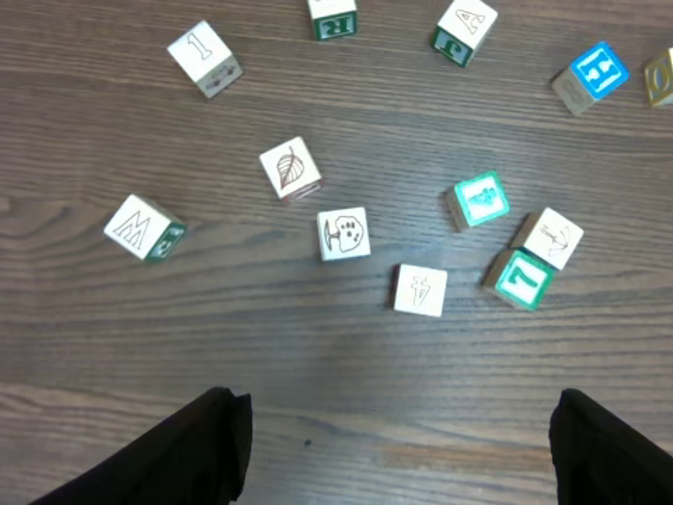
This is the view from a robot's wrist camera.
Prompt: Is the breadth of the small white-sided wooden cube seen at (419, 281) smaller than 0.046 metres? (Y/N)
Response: Y

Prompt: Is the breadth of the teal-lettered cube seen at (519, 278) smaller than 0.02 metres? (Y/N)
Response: N

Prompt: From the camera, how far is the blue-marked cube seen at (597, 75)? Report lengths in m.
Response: It's roughly 0.300 metres from the lens.

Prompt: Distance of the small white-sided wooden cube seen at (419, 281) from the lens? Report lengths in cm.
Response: It's roughly 28.8 centimetres from the lens.

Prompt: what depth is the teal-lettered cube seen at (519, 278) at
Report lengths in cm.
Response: Depth: 29.0 centimetres.

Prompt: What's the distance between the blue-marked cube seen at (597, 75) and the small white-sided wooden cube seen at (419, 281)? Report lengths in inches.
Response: Somewhere around 7.1 inches.

